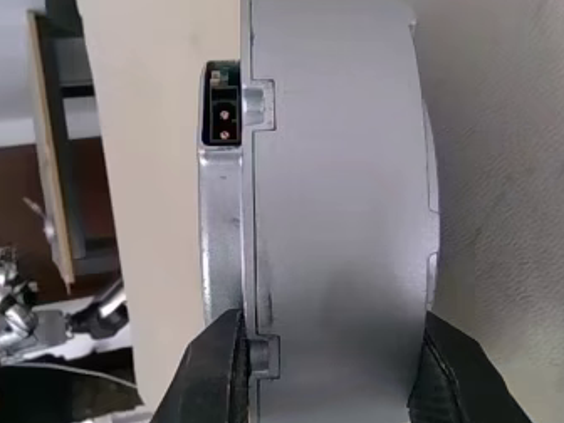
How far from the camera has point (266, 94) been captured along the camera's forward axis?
0.290 feet

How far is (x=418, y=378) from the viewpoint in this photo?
0.298 ft

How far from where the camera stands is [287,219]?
0.279 feet

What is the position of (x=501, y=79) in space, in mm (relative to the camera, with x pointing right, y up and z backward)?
(42, 26, -128)

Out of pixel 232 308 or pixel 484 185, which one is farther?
pixel 484 185

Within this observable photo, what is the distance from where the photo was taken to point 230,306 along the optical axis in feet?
0.310

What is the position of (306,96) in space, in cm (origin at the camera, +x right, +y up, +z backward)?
(0.3, 1.6, -8.9)

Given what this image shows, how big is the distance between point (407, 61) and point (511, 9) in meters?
0.043

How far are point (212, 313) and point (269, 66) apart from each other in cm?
3.7

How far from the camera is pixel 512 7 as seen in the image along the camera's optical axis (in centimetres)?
12.3

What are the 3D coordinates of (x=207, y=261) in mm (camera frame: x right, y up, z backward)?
(-11, -7, -96)

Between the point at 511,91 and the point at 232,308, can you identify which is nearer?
the point at 232,308

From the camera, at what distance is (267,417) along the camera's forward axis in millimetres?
95

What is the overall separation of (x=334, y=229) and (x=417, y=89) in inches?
0.89

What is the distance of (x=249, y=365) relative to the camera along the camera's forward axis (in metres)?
0.089

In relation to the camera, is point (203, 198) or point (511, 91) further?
point (511, 91)

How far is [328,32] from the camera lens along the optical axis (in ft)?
0.311

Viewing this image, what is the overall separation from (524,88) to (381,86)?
0.046 meters

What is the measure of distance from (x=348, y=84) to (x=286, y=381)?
0.138 ft

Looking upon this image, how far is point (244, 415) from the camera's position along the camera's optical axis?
76mm
